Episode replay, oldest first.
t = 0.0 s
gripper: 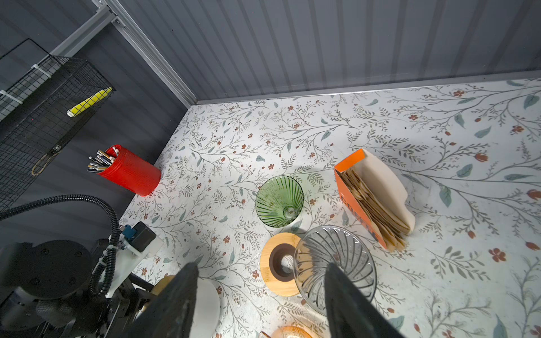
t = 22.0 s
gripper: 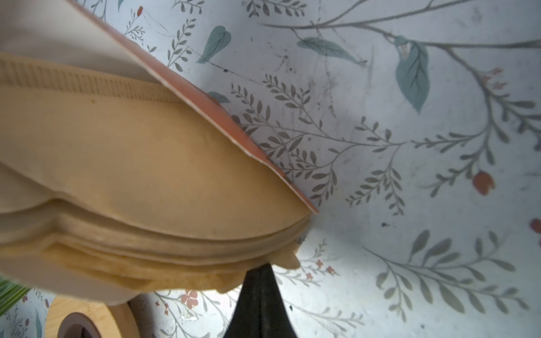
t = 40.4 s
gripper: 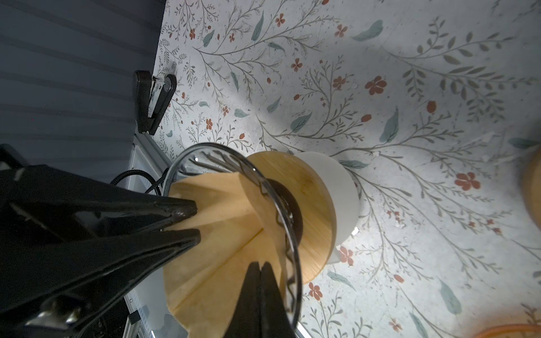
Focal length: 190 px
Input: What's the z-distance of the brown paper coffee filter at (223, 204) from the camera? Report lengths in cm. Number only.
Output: 13
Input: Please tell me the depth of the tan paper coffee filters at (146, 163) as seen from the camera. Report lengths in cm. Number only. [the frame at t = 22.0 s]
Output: 7
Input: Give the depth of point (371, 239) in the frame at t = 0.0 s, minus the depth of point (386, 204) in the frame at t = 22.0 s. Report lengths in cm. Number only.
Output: 23
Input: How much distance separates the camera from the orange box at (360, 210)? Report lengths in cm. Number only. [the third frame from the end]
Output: 30
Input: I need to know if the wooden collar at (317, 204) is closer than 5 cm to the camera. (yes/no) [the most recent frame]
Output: no
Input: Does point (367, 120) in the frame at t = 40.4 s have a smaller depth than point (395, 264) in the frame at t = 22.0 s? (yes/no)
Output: no
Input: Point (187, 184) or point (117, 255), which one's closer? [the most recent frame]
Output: point (117, 255)
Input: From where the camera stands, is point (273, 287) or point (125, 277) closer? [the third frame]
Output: point (273, 287)
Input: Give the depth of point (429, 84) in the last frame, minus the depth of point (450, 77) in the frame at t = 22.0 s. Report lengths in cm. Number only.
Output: 6
